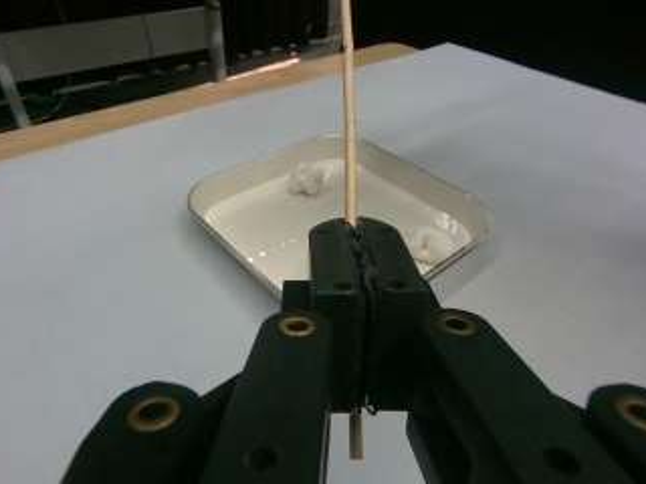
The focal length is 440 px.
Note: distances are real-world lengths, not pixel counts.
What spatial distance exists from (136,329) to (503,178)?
11.12 inches

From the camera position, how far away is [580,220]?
12.10 inches

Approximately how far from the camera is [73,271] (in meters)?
0.244

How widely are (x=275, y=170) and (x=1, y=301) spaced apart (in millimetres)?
186

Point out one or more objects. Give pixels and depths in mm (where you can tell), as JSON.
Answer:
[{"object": "thin wooden stick", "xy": [350, 111]}, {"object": "tray", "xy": [227, 214], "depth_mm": 289}]

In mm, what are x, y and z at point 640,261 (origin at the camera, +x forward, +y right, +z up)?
(277, 198, -12)

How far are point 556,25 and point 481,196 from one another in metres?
0.716

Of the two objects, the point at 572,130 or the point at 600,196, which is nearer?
the point at 600,196

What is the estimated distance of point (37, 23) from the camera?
4.985 ft

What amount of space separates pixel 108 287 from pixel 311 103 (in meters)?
0.280

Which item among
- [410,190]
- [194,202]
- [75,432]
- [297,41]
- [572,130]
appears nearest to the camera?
[75,432]

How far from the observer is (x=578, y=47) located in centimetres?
80.9

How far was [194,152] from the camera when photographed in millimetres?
352

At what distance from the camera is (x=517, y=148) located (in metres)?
0.385

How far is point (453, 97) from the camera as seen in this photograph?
46.5 centimetres

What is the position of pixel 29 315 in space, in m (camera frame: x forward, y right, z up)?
(0.218, -0.151, -0.038)

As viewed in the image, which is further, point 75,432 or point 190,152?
point 190,152

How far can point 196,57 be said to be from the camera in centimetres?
213.8
